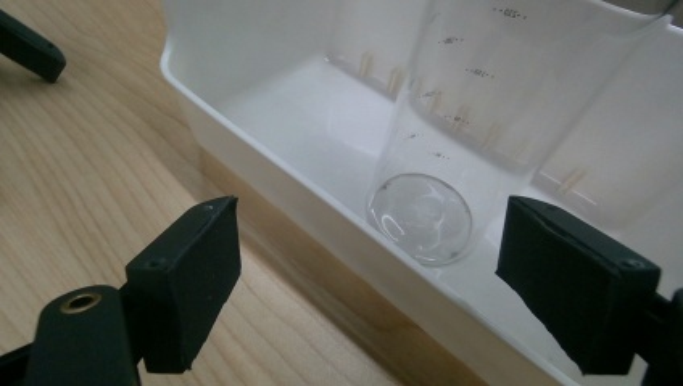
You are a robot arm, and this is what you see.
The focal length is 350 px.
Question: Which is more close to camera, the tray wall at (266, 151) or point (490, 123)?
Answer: The tray wall at (266, 151)

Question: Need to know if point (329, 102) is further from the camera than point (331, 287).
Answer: Yes

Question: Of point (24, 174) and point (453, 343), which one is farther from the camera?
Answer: Point (24, 174)

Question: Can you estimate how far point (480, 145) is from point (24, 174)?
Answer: Around 24.8 centimeters

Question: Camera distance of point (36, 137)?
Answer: Around 19.3 centimeters

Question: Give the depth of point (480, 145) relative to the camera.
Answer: Around 21.0 centimeters

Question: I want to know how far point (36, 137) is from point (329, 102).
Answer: Around 16.9 centimeters

